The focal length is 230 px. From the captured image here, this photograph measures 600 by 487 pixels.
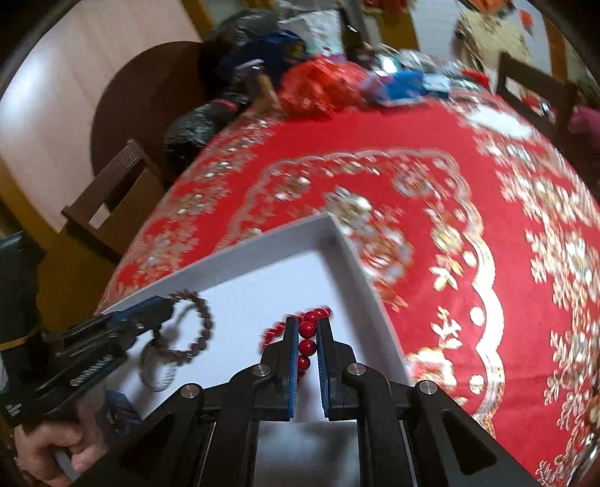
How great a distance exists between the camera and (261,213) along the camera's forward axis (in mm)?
273

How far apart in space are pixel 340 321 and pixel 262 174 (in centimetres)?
26.6

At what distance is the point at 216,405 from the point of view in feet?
0.208

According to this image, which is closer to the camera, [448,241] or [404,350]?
[404,350]

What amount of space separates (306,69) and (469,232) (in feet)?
1.616

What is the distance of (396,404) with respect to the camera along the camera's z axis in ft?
0.210

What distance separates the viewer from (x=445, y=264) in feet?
0.534

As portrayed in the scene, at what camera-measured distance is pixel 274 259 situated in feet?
0.698

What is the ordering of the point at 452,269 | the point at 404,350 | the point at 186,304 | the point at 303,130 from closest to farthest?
the point at 404,350 → the point at 452,269 → the point at 186,304 → the point at 303,130

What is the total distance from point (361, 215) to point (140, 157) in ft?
2.850

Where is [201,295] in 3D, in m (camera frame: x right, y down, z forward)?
(-0.103, 0.031, 0.223)

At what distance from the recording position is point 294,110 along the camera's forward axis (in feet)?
1.469

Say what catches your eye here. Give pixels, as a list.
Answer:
- brown bead bracelet (199, 326)

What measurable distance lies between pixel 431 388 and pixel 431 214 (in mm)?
181

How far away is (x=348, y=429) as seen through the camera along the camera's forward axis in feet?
0.388

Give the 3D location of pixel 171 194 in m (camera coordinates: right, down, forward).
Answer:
(-0.284, -0.158, 0.434)

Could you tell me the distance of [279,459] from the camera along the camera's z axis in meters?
0.115

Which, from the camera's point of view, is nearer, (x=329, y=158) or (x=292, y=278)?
(x=292, y=278)
